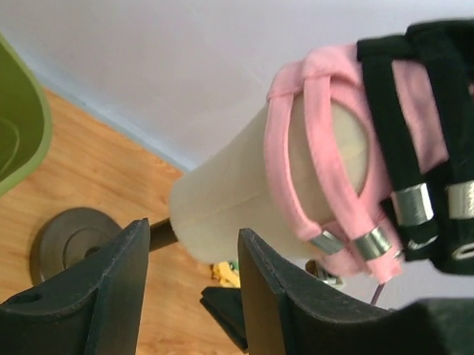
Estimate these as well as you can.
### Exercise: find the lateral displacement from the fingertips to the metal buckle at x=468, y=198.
14.2 centimeters right, approximately.

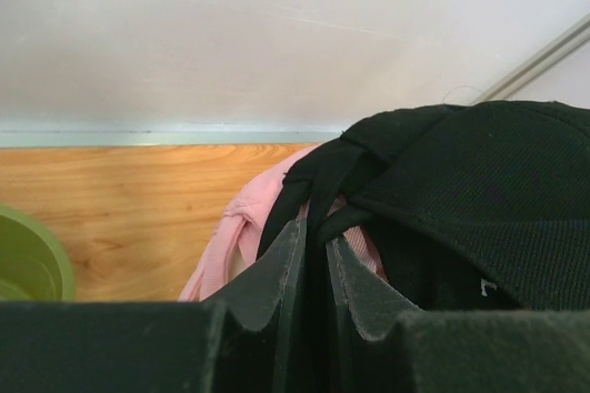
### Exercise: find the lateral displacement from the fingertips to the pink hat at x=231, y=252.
3.3 centimeters left, approximately.

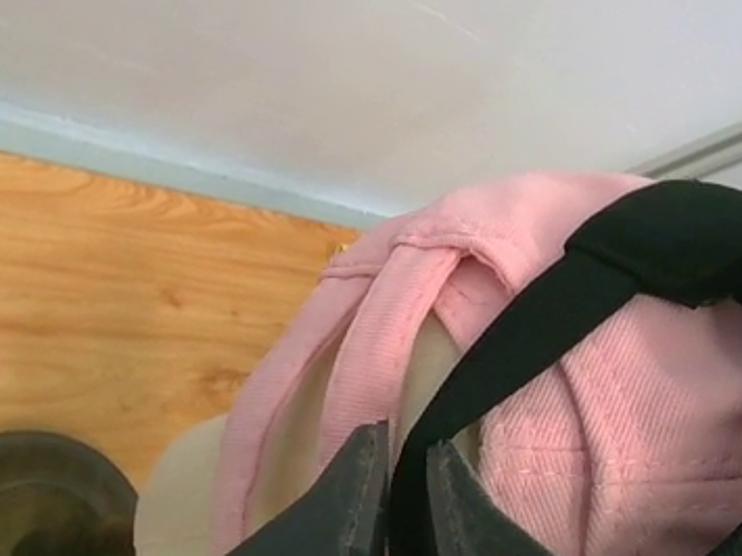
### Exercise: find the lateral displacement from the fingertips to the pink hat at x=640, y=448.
4.0 centimeters right, approximately.

